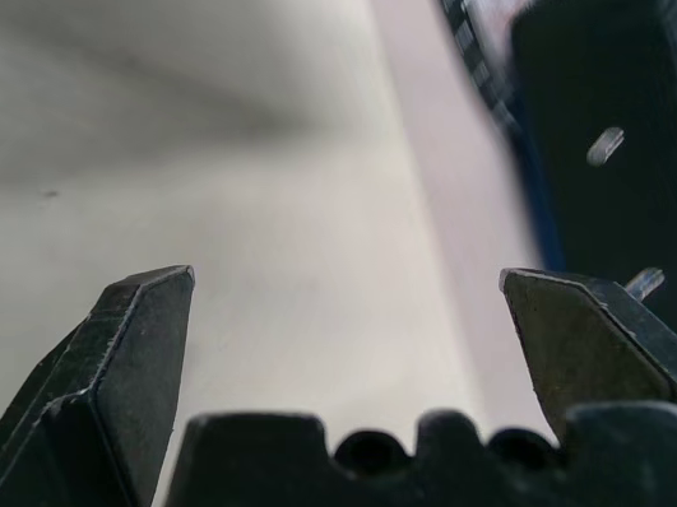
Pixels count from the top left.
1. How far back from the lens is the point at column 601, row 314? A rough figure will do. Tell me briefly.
Along the camera's viewing axis, the point at column 601, row 314 is 0.07 m out.
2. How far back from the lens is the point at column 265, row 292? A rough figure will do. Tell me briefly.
Along the camera's viewing axis, the point at column 265, row 292 is 0.15 m out.
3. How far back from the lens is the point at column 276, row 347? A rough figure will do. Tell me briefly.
Along the camera's viewing axis, the point at column 276, row 347 is 0.15 m out.
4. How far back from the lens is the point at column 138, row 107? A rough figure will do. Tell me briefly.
Along the camera's viewing axis, the point at column 138, row 107 is 0.14 m out.
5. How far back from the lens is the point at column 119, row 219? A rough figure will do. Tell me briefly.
Along the camera's viewing axis, the point at column 119, row 219 is 0.13 m out.
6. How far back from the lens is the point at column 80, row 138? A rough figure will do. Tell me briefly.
Along the camera's viewing axis, the point at column 80, row 138 is 0.13 m out.
